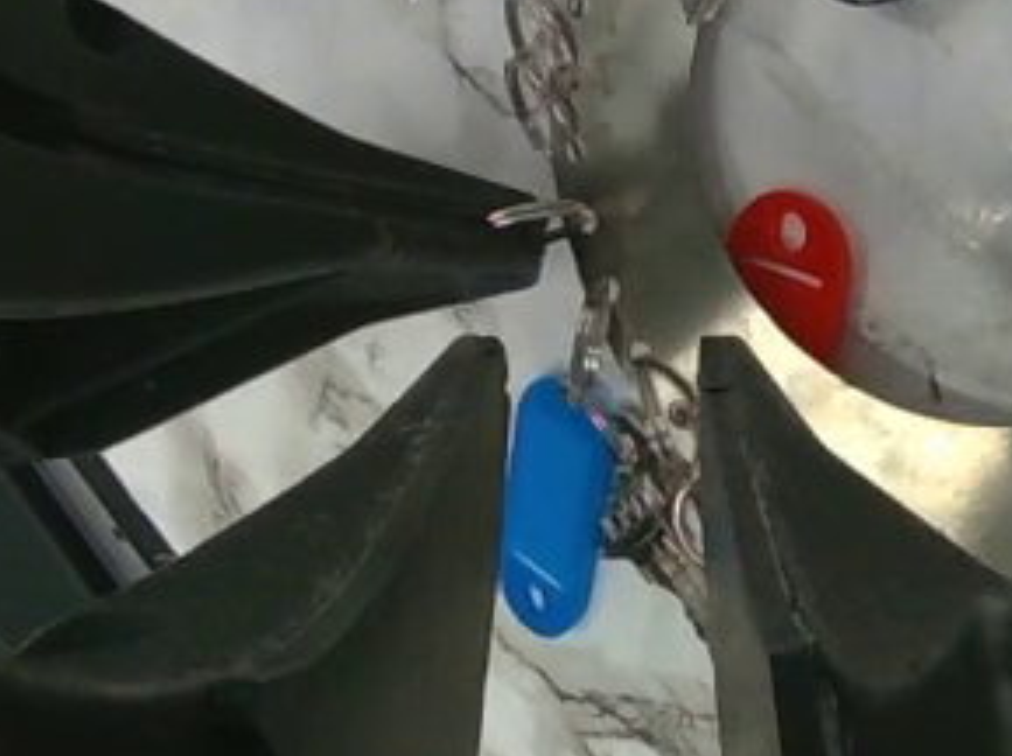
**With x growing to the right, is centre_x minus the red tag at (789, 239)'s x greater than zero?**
no

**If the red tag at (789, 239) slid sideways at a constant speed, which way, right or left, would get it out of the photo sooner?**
right

